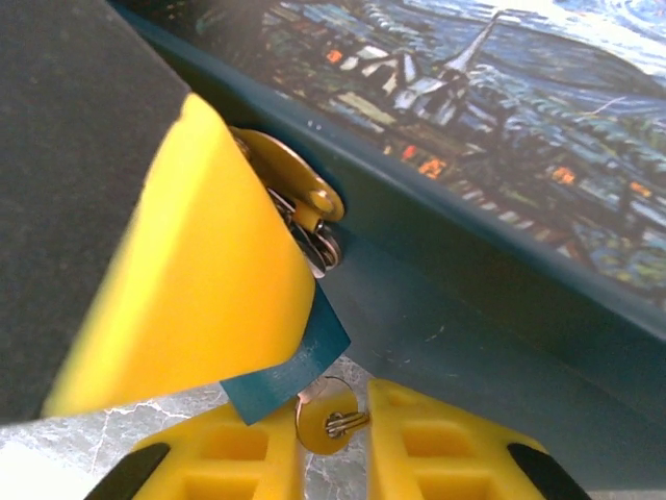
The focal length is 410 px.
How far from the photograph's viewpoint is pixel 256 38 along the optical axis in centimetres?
6.4

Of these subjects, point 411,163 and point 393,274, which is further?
point 393,274

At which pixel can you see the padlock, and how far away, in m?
[331,421], 0.078 m

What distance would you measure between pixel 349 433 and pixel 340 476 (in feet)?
0.240

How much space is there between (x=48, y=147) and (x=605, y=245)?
0.203 ft

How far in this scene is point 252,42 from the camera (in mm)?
64

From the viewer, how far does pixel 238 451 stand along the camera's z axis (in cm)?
7.3

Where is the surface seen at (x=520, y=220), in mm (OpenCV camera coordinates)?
(23, -3, 51)

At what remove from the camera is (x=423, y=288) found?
7.6cm

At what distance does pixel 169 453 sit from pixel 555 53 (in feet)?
0.291

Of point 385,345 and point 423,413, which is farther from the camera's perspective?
point 385,345

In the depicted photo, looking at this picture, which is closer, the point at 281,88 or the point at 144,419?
the point at 281,88

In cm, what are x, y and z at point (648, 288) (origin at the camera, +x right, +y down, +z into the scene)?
(3.7, 0.5, 4.7)

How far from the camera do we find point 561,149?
0.186 ft

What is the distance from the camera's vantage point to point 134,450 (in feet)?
0.206

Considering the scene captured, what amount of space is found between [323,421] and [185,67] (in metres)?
0.066

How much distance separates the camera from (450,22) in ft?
0.224

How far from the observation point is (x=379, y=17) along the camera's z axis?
2.68 inches
